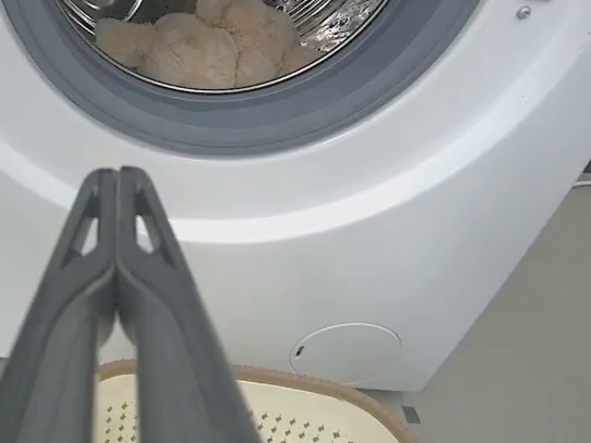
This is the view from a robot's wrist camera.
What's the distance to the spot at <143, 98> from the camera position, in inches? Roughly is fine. Roughly 17 inches.
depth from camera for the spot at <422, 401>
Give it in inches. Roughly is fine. The spot at <422, 401> sits about 29 inches away.
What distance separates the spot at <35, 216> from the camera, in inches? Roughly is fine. 17 inches.
